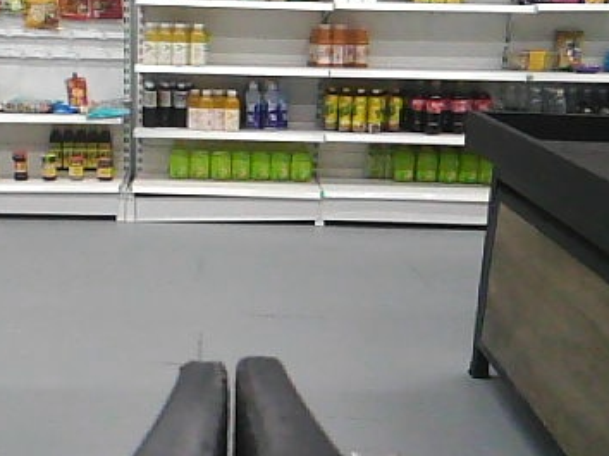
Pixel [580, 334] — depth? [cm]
177.1 cm

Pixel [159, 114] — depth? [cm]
387.7 cm

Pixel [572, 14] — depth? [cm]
407.4 cm

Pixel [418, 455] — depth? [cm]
202.8 cm

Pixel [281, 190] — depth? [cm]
391.9 cm

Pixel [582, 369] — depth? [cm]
176.2 cm

